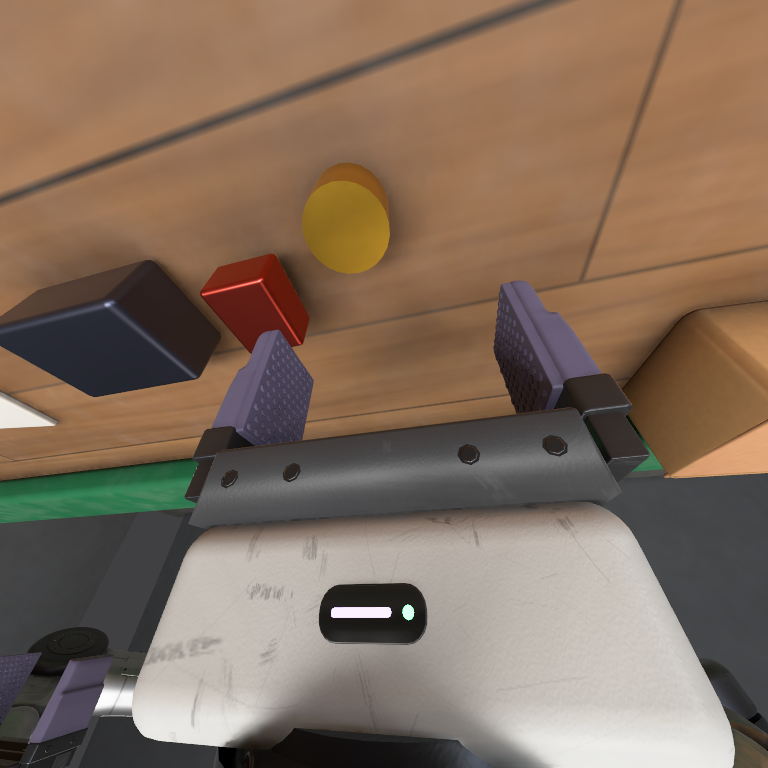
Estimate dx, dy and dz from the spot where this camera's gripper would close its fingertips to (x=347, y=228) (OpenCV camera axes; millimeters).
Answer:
(-22, -57, 8)

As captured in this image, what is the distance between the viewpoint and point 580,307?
0.210m

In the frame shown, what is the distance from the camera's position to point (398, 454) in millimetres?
65

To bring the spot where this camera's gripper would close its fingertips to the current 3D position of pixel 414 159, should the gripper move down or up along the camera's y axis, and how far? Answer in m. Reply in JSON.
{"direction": "up", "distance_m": 0.094}

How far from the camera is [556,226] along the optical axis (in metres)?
0.165

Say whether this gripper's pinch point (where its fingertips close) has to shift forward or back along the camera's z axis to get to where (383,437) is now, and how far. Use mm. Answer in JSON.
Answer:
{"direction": "back", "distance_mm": 61}

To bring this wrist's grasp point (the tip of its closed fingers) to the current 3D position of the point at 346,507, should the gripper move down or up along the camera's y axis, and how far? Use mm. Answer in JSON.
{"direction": "down", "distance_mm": 48}

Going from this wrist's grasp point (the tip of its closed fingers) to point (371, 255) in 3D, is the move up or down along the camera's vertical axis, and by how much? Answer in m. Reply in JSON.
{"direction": "up", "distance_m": 0.049}

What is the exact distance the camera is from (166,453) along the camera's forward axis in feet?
1.331

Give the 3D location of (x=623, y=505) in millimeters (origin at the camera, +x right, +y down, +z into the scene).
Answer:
(2393, 1214, 2737)

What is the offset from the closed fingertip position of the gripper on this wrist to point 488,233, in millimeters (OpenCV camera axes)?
(61, -72, 38)

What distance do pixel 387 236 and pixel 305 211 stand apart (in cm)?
4.1

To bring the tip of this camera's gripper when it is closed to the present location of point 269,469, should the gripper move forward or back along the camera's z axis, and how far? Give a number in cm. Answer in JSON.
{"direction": "back", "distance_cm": 5.9}

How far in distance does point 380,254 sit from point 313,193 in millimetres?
41

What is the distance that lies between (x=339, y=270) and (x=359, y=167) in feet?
0.164

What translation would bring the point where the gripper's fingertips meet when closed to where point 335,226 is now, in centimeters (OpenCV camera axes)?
(-2.8, -5.8, 0.7)

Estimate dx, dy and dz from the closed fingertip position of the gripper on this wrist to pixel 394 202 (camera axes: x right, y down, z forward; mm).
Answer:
(3, -82, 25)

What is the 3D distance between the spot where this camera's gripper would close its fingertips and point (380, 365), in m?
0.130

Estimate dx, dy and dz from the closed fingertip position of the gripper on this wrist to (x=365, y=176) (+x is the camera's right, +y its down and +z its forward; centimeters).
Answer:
(-1.2, -8.1, 0.5)

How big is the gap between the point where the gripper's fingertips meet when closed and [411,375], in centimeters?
14.4
